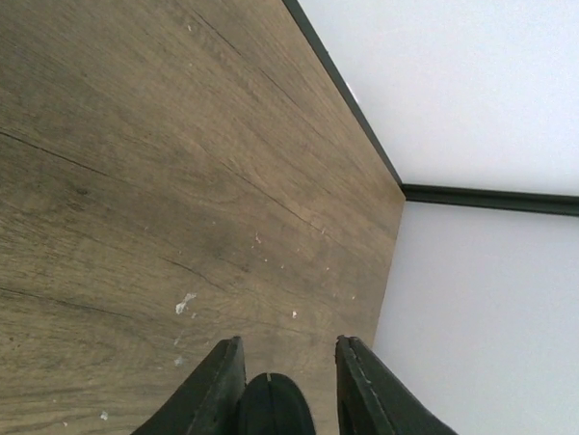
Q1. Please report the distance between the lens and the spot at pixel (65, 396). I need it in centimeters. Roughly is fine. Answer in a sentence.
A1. The z-distance from the camera to the spot at pixel (65, 396) is 22 centimeters.

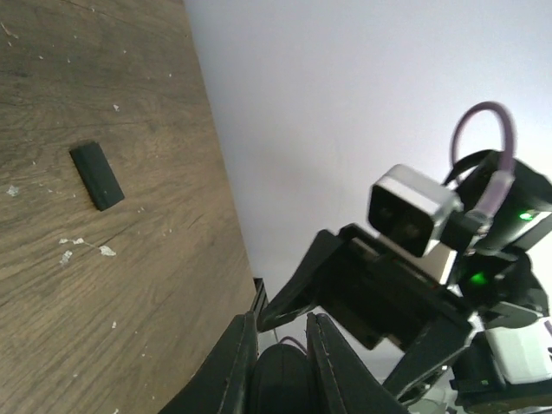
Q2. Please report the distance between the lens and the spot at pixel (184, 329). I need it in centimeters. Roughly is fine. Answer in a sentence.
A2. The z-distance from the camera to the spot at pixel (184, 329) is 45 centimeters.

